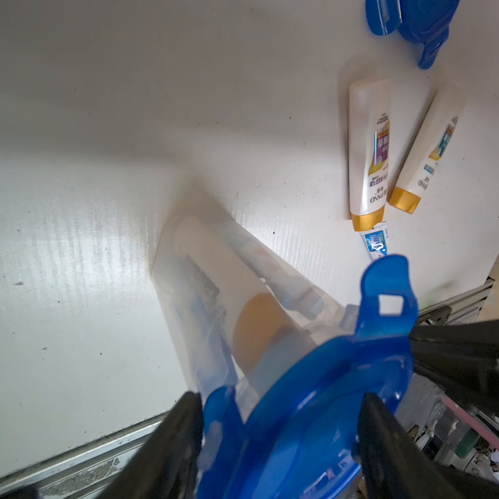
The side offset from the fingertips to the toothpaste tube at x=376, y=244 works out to 10.3 cm to the right.
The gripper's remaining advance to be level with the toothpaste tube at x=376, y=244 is 21.0 cm.
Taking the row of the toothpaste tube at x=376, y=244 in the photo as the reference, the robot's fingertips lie below it.
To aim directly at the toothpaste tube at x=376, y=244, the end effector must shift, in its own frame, down.
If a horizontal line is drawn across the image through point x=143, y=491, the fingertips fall above it.
